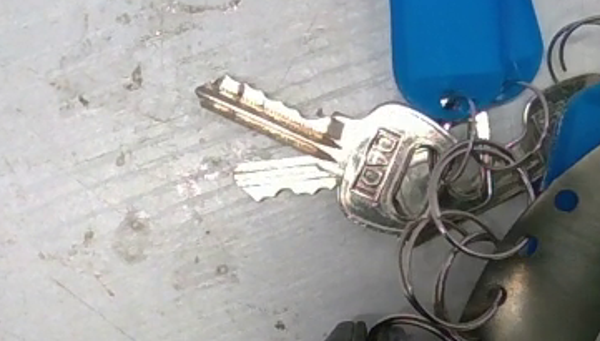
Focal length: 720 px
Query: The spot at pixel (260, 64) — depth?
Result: 15.2 centimeters
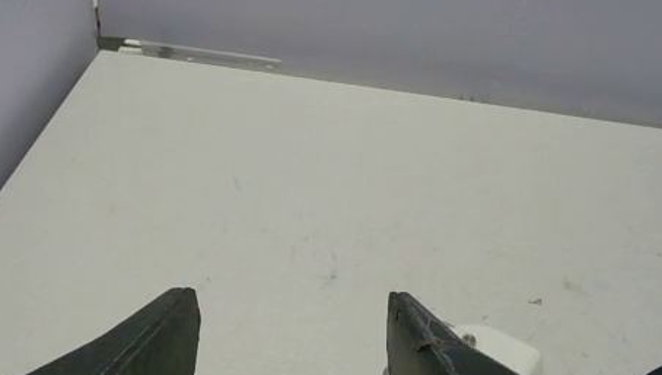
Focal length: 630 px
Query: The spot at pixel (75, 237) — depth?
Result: 49.6 centimeters
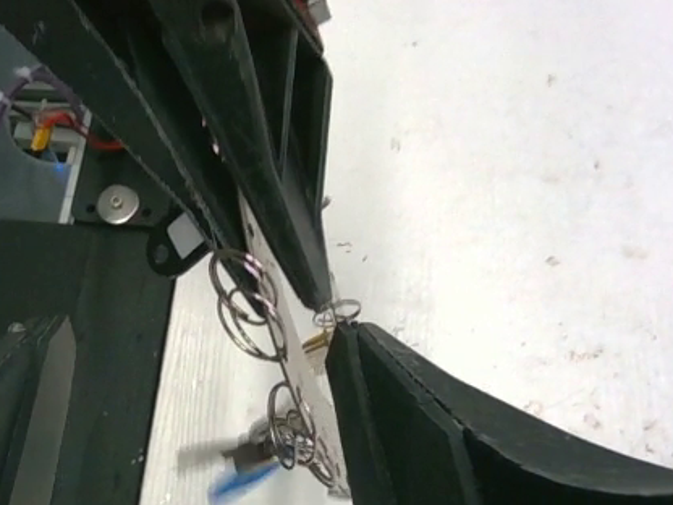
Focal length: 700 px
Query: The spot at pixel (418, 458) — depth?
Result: 9.3 centimeters
